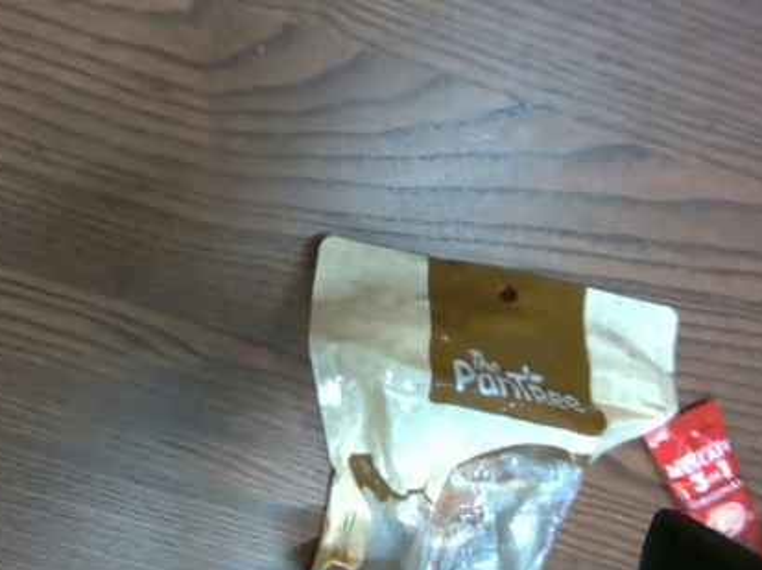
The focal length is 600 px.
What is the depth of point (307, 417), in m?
0.26
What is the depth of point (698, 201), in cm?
23.9
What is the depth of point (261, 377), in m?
0.25
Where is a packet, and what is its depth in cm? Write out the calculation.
Position in the image: (689, 443)
Endpoints: (676, 499), (741, 476)
Span in pixels = √((741 − 676)² + (499 − 476)²) = 69 px
Actual span ≈ 2.9 cm
Distance = focal length × actual span / span in pixels = 600 × 2.9 / 69 = 25.2 cm
